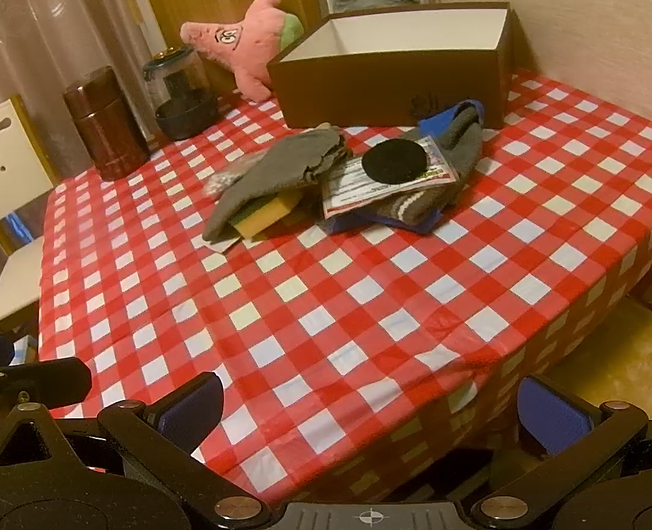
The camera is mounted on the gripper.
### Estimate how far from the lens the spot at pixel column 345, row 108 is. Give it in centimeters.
Somewhere near 62.6 centimeters.

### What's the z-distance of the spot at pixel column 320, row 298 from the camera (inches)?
17.1 inches from the camera.

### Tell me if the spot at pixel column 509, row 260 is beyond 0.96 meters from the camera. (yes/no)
No.

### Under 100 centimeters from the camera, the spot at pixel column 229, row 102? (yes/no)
Yes.

